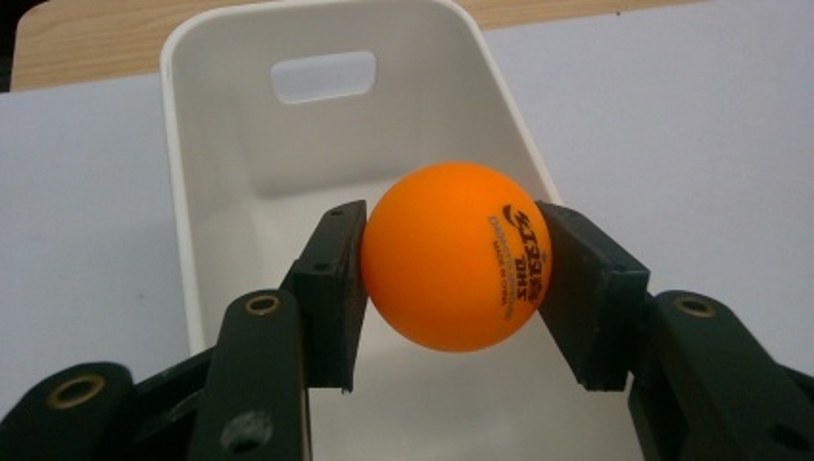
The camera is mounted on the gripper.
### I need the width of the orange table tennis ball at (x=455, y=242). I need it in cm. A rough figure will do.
4 cm

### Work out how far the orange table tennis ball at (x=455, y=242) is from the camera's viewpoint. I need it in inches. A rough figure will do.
3 in

